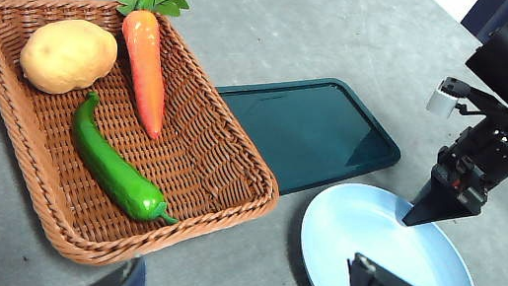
Which word, right or left, makes 'the carrot located at (145,64) is not to the ___ of the gripper' true from the camera's view? right
Turned upside down by a half turn, would the image show the pepper located at (115,172) in its left half? no
If the right half of the photo were blacked out, could you still see the carrot located at (145,64)? yes
